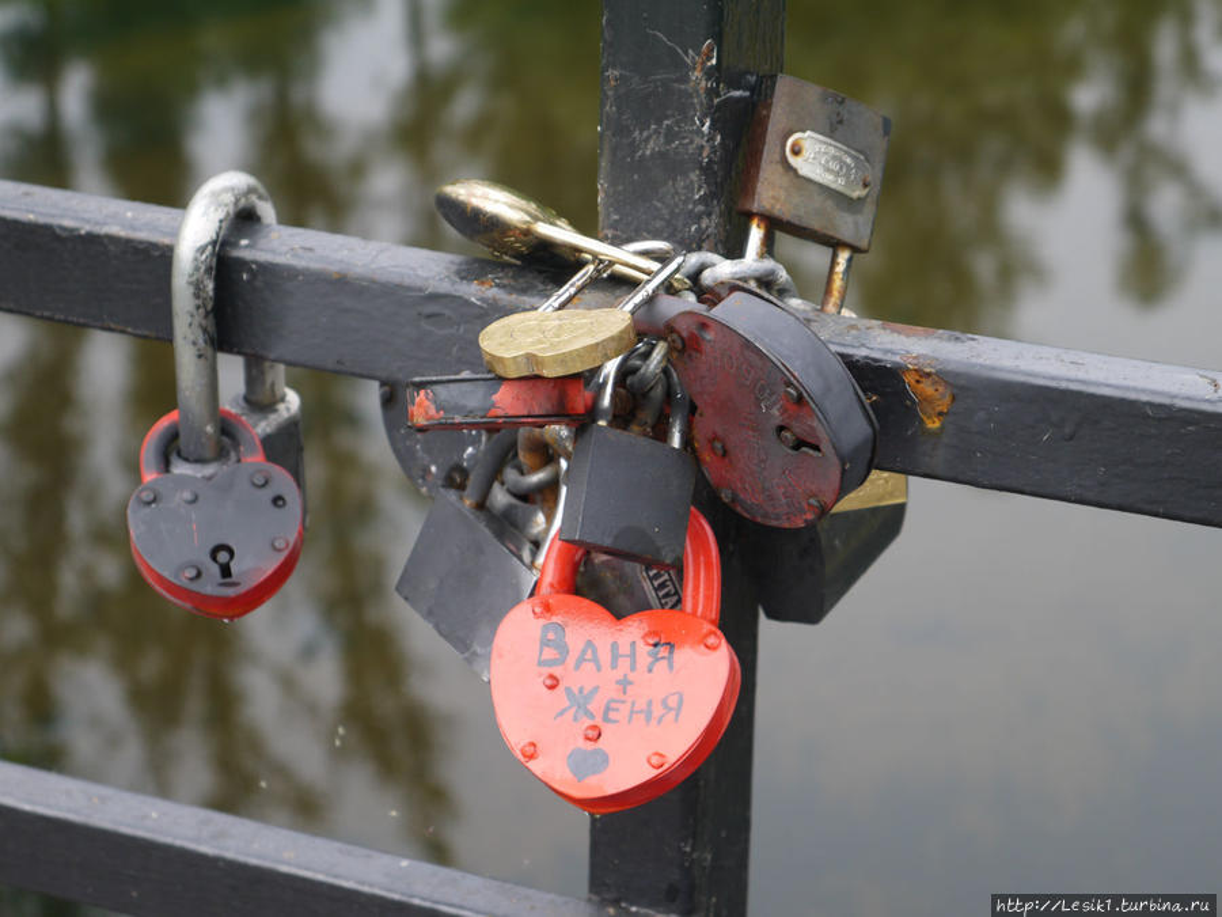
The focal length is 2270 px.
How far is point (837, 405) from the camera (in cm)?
69.6
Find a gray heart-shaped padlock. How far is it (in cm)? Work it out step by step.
Location: (215, 525)
Edge pixels: (158, 424), (261, 603)
Apparent size = √((261 - 158)² + (603 - 424)²) = 207 px
True size ≈ 7.4 cm
Distance from the camera = focal length × true size / apparent size = 2270 × 7.4 / 207 = 81.1 cm
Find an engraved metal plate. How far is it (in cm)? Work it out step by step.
Location: (828, 163)
Edge pixels: (786, 140), (869, 186)
Apparent size = √((869 - 786)² + (186 - 140)²) = 95 px
True size ≈ 3.3 cm
Distance from the camera = focal length × true size / apparent size = 2270 × 3.3 / 95 = 78.9 cm
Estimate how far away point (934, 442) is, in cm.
73.9
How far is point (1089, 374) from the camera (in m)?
0.72
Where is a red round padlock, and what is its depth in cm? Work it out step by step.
Location: (614, 684)
Edge pixels: (527, 765), (720, 586)
Apparent size = √((720 - 527)² + (765 - 586)²) = 263 px
True size ≈ 8.2 cm
Distance from the camera = focal length × true size / apparent size = 2270 × 8.2 / 263 = 70.8 cm
